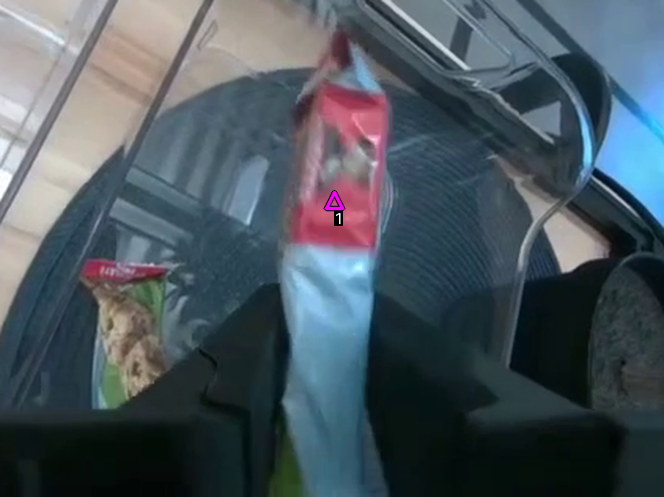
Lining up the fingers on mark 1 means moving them 0 millimeters to the right and 28 millimeters up.
